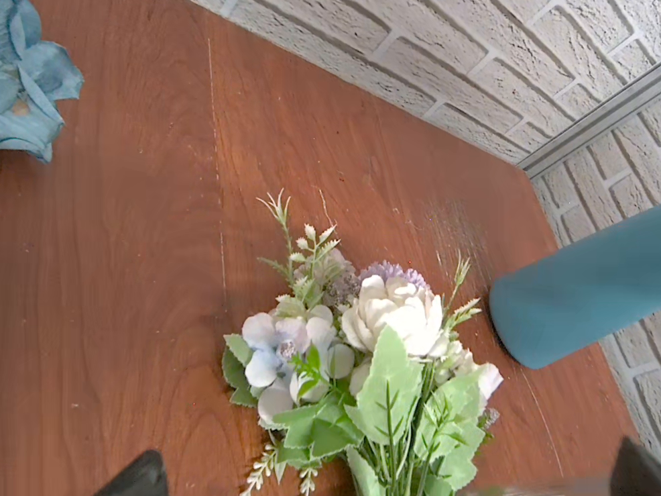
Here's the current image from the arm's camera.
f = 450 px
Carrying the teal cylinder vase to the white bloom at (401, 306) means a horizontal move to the left in the frame.
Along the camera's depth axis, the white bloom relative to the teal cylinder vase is closer.
